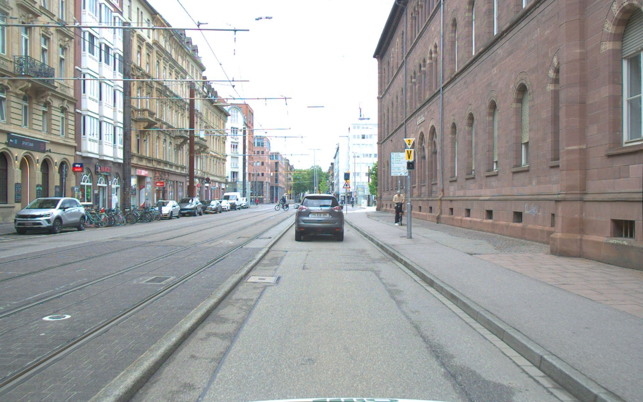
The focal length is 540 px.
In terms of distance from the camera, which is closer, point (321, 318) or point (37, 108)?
point (321, 318)

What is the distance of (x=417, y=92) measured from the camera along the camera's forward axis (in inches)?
1494

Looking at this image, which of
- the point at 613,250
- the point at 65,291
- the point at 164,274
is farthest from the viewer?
the point at 613,250

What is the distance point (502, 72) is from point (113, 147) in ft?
103

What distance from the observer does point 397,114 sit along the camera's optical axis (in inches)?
1936

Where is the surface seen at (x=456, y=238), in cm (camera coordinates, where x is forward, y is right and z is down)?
(1869, 447, 135)

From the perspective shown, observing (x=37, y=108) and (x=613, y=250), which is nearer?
(x=613, y=250)

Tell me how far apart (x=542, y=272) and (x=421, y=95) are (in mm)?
28946

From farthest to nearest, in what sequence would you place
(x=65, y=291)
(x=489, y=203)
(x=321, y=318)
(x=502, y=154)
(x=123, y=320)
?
(x=489, y=203), (x=502, y=154), (x=65, y=291), (x=321, y=318), (x=123, y=320)

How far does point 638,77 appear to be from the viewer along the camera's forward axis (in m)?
11.9

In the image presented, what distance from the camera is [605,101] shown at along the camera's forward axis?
476 inches

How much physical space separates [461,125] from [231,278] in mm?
19114

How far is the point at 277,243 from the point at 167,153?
42.9 metres

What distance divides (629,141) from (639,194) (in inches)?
61.1

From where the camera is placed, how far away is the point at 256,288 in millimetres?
9463

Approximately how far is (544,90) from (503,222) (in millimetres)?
5174

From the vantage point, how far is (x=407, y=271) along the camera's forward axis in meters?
11.9

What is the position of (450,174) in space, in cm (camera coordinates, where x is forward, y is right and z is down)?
(2879, 658, -118)

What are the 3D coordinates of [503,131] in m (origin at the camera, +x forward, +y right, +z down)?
(20.58, 6.72, -2.39)

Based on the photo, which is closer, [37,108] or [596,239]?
[596,239]

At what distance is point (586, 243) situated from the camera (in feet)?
41.3

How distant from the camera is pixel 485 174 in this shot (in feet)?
73.9

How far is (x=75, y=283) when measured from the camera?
9.08 metres
